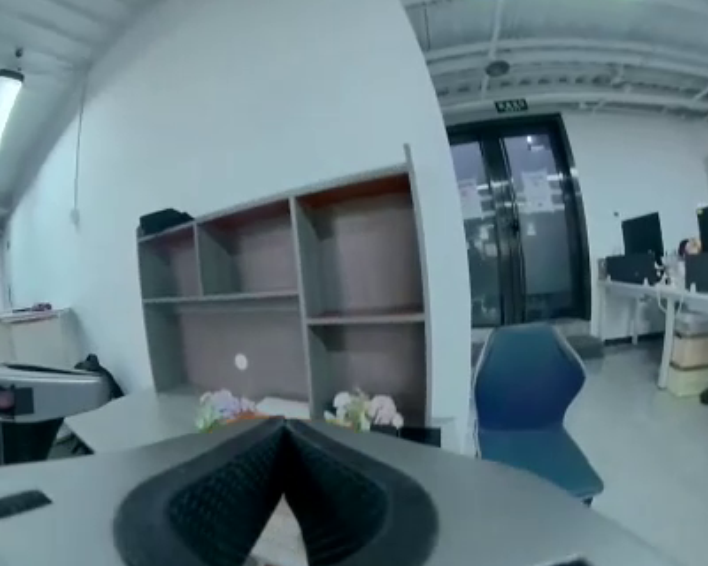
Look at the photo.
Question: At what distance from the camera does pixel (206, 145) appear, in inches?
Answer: about 29.5 in

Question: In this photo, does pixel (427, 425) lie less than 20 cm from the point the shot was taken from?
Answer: no

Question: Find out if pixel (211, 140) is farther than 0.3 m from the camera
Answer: yes

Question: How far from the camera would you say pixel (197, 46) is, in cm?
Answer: about 72.5 cm

